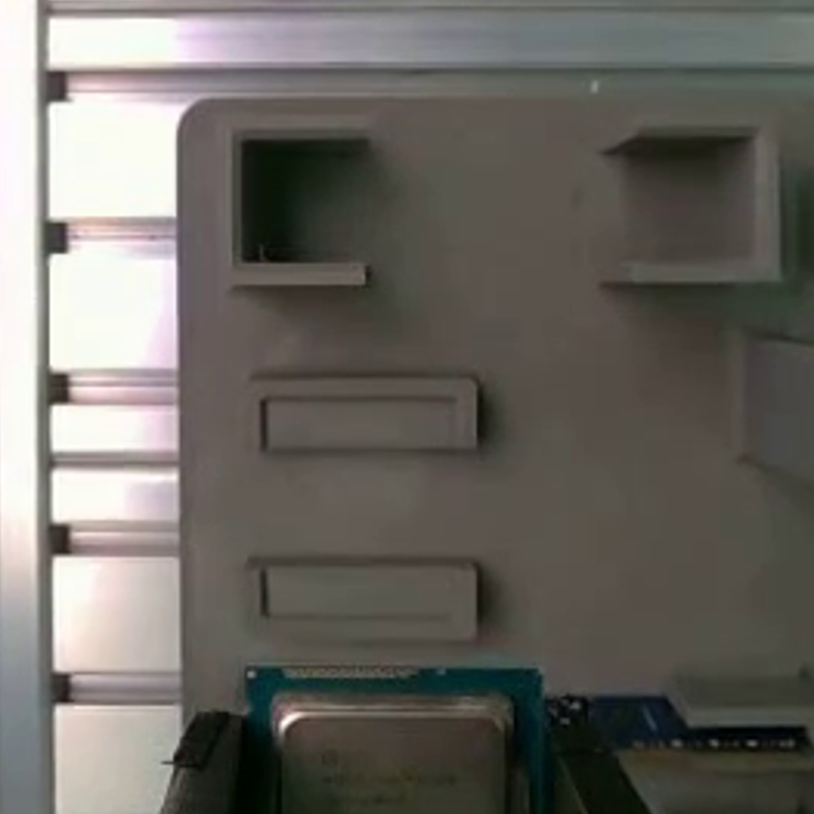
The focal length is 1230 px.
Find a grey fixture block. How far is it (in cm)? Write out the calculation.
Position in the image: (304, 598)
Edge pixels: (255, 601), (478, 601)
Apparent size = 478 - 255 = 223 px
Real size: about 5.6 cm
Depth = focal length * real size / apparent size = 1230 * 5.6 / 223 = 30.9 cm
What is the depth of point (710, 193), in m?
0.30
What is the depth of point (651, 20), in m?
0.32
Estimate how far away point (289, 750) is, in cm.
14.8
